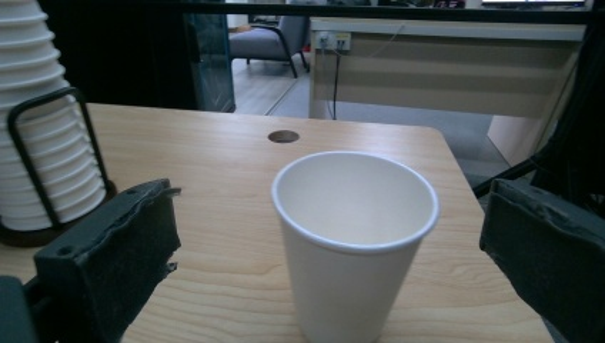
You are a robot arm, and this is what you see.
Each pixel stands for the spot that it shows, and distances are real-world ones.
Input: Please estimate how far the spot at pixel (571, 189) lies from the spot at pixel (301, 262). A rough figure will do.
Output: 153 cm
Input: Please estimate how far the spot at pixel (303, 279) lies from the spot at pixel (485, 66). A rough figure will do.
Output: 166 cm
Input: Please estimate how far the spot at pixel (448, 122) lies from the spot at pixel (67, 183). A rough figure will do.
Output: 252 cm
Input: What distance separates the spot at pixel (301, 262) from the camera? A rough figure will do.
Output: 16 cm
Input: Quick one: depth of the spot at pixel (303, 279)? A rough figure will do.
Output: 17 cm
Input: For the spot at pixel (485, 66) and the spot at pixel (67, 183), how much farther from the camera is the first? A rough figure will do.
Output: 119 cm
